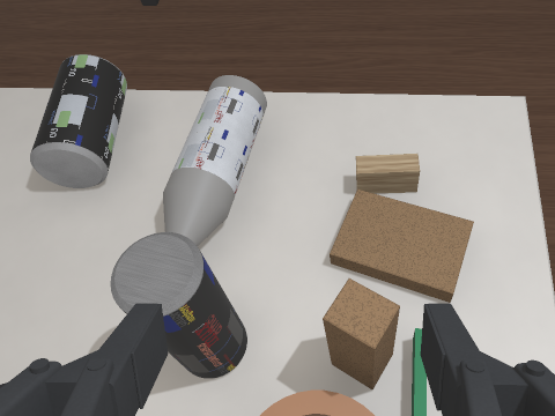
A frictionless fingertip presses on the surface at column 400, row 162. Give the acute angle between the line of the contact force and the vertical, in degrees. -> 0 deg
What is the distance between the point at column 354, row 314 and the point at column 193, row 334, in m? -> 0.097 m
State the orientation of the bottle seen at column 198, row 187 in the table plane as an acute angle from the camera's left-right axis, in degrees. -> 76 deg
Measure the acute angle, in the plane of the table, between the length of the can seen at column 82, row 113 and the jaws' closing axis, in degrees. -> 87 deg
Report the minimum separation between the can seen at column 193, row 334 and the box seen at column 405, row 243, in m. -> 0.086 m
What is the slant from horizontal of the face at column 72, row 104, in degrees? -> 14 deg
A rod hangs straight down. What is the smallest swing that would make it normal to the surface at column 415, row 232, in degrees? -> 0 deg
